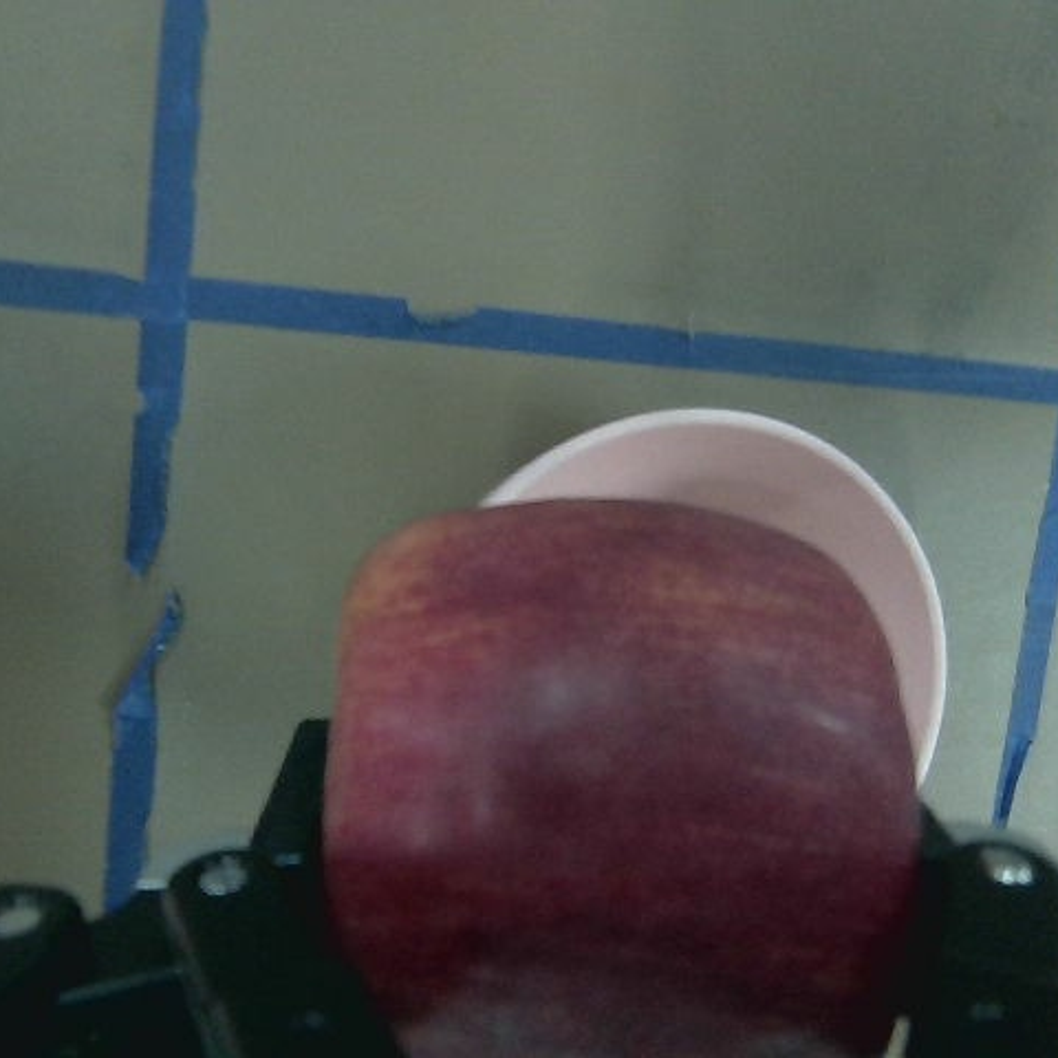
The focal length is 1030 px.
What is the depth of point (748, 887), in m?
0.108
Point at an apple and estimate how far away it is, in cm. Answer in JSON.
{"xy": [622, 821], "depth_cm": 10.8}
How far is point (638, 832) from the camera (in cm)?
10.8
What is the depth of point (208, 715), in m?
0.243
